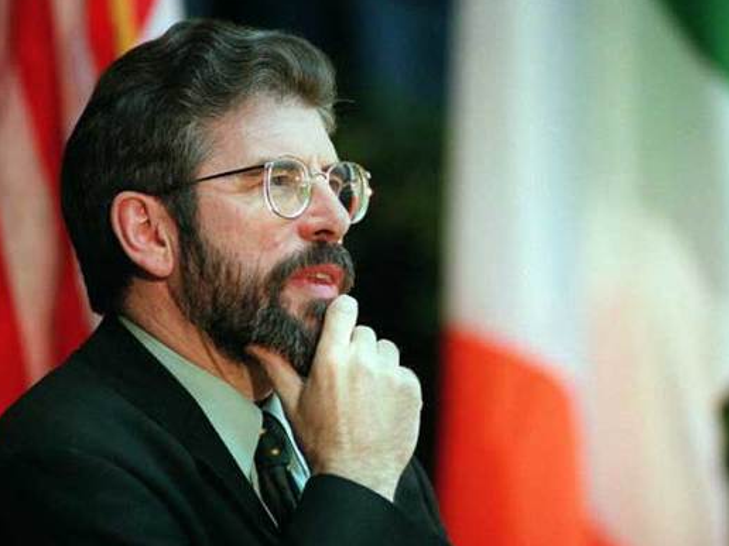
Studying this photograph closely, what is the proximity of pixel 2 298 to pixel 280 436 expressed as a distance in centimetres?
263

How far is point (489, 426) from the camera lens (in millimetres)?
7509

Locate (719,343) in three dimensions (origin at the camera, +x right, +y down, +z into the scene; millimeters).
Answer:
(833, 166, 7641)

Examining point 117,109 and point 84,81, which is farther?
point 84,81

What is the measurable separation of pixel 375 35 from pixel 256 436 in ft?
16.0

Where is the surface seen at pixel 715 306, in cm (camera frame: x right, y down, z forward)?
(82, 8, 766)

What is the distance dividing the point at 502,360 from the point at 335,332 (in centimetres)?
272

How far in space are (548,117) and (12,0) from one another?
1.34m

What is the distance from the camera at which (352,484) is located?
14.5 ft

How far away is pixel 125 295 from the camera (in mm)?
5154

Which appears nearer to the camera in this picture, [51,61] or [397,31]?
[51,61]

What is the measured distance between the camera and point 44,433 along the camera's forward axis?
14.4 feet

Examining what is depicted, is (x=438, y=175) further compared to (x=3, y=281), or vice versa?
(x=438, y=175)

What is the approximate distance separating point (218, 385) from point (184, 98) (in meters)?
0.45

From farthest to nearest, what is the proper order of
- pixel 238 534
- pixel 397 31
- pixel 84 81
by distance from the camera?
1. pixel 397 31
2. pixel 84 81
3. pixel 238 534

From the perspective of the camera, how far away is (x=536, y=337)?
7.58 metres

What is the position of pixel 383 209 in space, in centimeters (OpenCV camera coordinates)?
(6, -19, 998)

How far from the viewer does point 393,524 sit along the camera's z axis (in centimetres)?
441

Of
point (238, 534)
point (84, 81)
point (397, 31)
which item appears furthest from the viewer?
point (397, 31)

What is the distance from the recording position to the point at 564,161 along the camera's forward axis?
25.4 ft

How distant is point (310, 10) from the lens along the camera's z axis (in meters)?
10.2

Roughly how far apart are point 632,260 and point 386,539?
331cm

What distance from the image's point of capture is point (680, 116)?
7.89m
